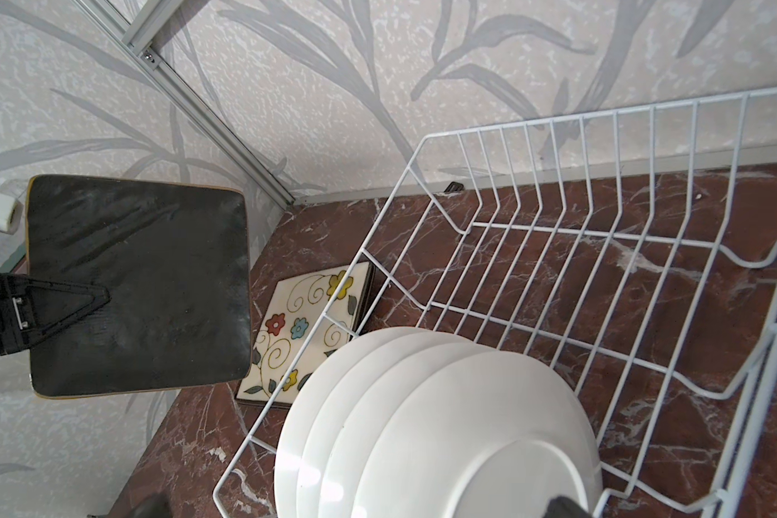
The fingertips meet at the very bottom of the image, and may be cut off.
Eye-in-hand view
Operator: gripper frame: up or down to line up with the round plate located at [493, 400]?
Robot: Down
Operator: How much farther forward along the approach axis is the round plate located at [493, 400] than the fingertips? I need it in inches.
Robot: About 4.3 inches
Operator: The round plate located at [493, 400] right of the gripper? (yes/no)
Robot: Yes
